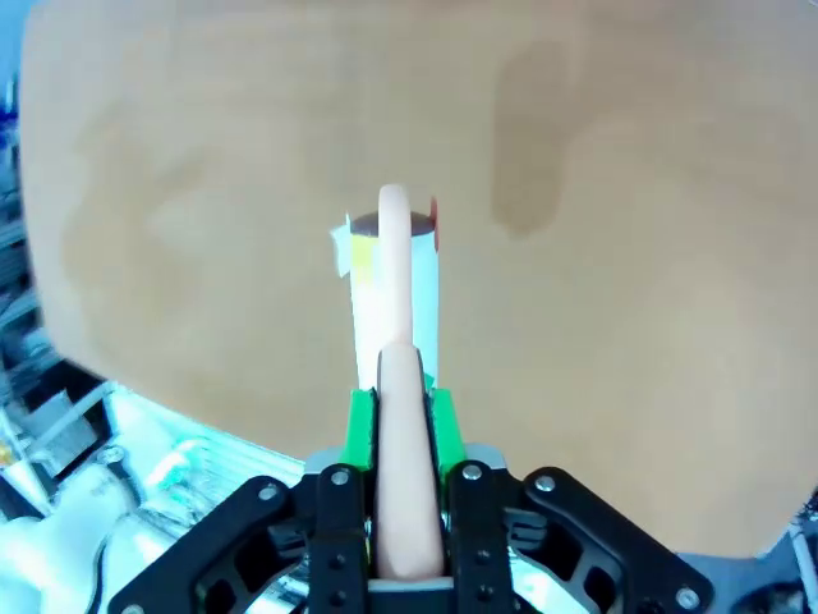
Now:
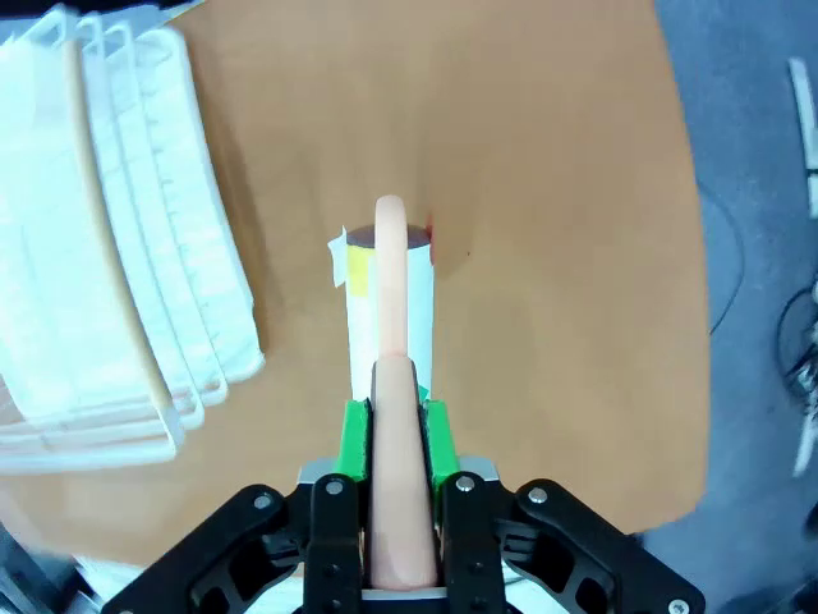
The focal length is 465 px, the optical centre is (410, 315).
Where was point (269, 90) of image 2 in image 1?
[688, 74]
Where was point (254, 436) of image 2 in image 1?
[483, 376]
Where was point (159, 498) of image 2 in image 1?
[307, 392]
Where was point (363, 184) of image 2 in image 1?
[727, 209]
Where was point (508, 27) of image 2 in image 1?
out of view
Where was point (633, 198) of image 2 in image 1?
out of view
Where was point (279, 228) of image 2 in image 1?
[638, 203]
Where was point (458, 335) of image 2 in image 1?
[722, 365]
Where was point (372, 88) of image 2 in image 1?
[770, 135]
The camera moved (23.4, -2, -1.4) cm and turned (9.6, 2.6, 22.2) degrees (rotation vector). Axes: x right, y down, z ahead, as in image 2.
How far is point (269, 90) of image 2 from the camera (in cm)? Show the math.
In image 1: (688, 74)
Lens distortion: too large to triangulate
Estimated depth ≈ 32.6 cm
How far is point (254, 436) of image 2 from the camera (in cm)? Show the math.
In image 1: (483, 376)
Lens distortion: too large to triangulate
Estimated depth ≈ 43.3 cm
